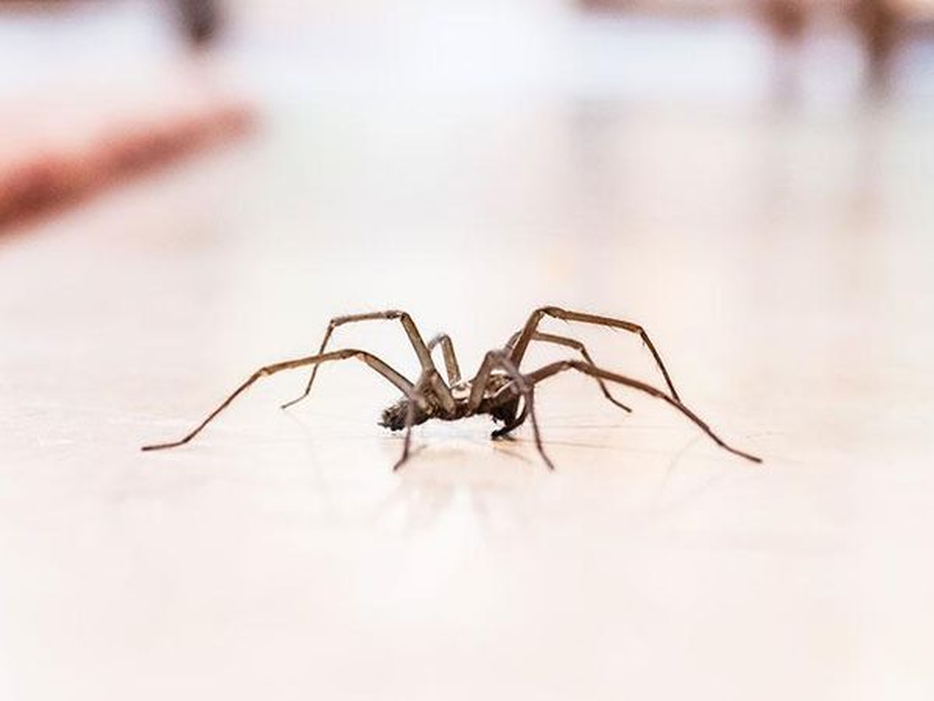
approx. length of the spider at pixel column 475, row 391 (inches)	2.4
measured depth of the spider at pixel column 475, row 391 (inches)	9.3
